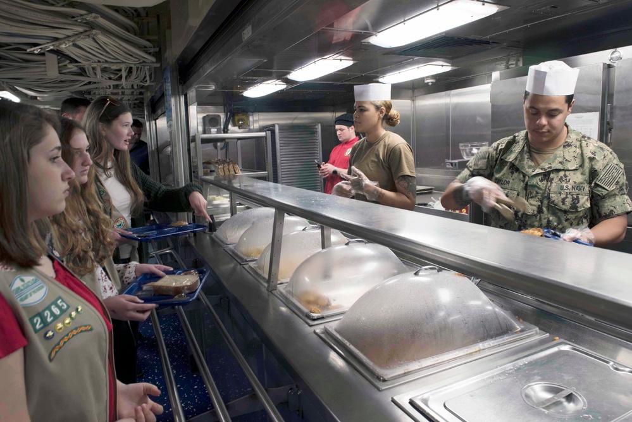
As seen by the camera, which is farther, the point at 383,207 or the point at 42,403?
the point at 383,207

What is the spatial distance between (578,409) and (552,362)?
185 millimetres

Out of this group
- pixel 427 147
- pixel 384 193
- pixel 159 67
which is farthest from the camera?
pixel 427 147

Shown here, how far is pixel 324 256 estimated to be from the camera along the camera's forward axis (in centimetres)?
159

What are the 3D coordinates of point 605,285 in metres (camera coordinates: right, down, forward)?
(0.40, 0.10, 0.59)

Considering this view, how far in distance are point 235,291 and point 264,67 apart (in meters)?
2.42

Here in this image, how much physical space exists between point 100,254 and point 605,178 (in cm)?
214

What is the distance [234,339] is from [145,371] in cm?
142

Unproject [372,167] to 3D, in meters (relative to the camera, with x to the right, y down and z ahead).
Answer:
(0.36, -0.27, 2.68)

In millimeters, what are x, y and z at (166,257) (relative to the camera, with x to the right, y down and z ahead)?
(-1373, 425, 3922)

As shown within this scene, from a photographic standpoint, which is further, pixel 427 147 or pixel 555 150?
pixel 427 147

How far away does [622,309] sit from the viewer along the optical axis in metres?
0.53

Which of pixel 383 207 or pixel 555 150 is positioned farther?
pixel 555 150

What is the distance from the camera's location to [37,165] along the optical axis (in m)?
0.93

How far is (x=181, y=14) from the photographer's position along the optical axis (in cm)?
334

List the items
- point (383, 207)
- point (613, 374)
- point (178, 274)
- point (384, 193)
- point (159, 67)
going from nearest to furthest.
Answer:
point (613, 374), point (383, 207), point (178, 274), point (384, 193), point (159, 67)

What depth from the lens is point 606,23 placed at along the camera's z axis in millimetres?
3367

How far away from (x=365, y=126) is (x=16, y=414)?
7.55ft

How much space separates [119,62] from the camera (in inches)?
163

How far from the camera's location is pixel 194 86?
3.67 meters

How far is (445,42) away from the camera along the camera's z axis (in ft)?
11.5

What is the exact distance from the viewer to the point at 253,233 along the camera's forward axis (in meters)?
2.30

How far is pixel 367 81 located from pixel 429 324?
14.9 ft
